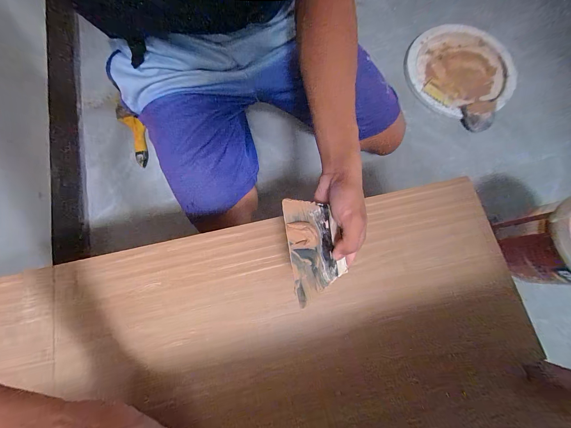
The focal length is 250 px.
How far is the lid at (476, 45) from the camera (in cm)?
70.7
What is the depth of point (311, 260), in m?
0.27
